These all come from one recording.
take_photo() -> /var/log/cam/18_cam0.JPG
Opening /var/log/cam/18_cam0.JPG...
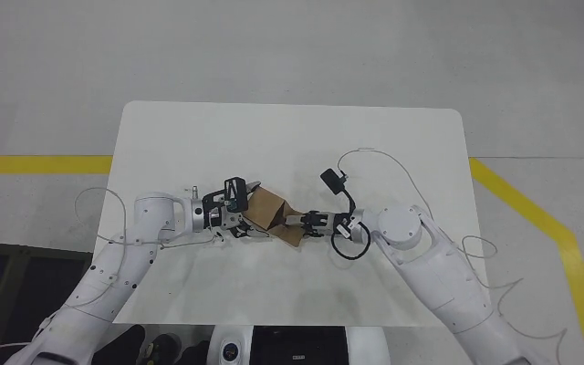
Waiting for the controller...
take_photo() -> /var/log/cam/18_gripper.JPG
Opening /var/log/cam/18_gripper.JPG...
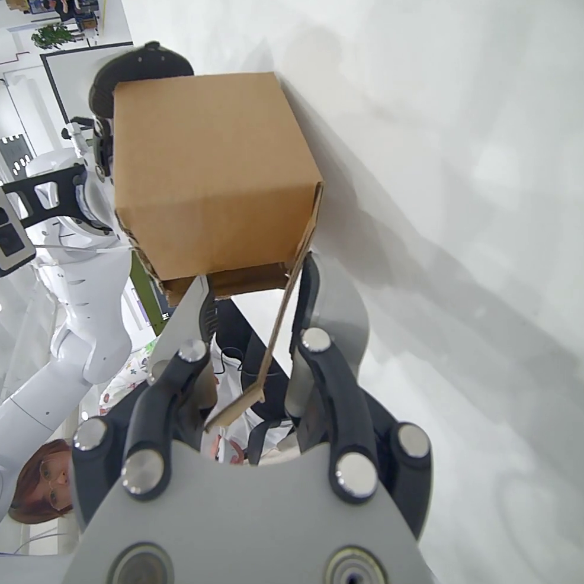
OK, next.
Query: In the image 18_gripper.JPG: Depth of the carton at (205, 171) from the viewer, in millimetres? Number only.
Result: 104
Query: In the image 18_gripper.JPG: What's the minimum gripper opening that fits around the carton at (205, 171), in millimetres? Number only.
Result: 74
